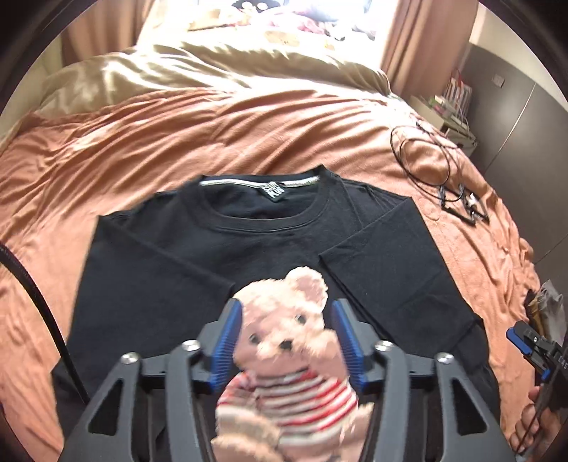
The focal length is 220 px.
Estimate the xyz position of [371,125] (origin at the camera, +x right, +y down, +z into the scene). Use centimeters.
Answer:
(18.7, -26.6, 39.6)

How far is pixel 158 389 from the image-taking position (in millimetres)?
62

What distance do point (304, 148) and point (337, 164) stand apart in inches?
2.40

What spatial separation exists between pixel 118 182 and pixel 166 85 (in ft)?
1.15

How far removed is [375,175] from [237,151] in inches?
9.26

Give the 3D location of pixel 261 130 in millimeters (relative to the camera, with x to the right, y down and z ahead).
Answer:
(-40, -203, 340)

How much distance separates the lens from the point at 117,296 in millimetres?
181

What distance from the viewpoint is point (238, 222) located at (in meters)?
0.25

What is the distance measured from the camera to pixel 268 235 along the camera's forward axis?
0.25 meters

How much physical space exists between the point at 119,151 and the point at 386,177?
475 mm

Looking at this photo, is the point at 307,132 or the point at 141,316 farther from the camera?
the point at 307,132

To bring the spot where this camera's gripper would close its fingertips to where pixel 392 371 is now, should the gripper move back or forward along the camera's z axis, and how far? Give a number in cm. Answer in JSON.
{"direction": "back", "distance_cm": 7.2}

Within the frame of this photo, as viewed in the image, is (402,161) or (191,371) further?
(402,161)

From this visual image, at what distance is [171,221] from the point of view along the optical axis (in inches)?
9.45

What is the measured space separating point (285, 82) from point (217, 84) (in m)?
0.20

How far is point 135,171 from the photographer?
0.897ft

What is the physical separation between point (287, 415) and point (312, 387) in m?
0.04

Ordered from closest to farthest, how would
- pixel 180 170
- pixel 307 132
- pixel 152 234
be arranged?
pixel 152 234 → pixel 180 170 → pixel 307 132

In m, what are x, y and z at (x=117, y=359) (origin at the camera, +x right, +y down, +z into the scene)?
(-0.163, 0.109, 0.145)

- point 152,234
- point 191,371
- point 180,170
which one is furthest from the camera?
point 180,170

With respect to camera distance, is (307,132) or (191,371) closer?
(191,371)

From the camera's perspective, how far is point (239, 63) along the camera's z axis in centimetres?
51.3

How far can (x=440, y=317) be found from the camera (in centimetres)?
21.1

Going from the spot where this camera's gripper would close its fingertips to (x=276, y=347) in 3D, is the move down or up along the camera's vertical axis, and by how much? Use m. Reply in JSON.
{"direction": "down", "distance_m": 0.055}

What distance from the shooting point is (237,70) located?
51.7cm

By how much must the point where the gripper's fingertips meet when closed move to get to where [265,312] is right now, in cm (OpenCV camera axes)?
(-1.9, 2.6, 6.9)

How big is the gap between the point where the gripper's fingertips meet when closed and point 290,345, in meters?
0.08
